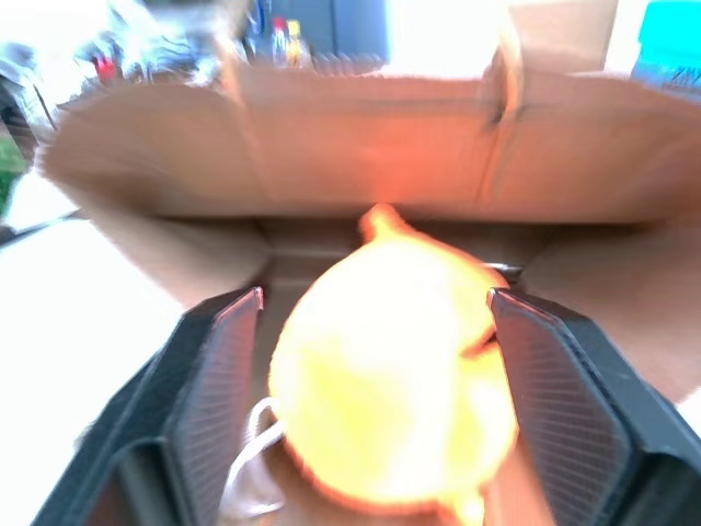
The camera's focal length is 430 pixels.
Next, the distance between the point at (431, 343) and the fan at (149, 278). I can't see the fan here.
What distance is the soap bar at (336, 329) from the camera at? I can't see the soap bar here.
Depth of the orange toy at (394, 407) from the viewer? Somewhere near 0.144 m.
